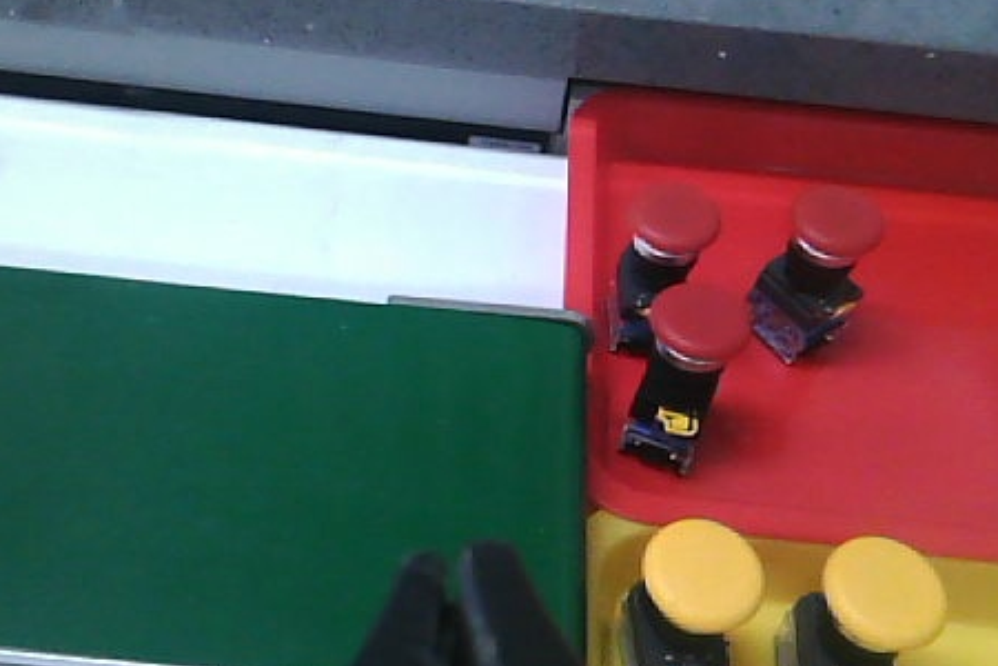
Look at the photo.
How much is the width of the yellow button at [704, 573]?
Around 0.036 metres, I'd say.
How much jaw opening does the red button at [699, 318] require?
About 0.036 metres, judging by the image.
For the yellow button at [704, 573] and the red tray at [979, 418], which is farther from the camera?
The red tray is further.
Compute the depth of the red button at [699, 318] in camera coordinates.
I'd estimate 0.406 metres.
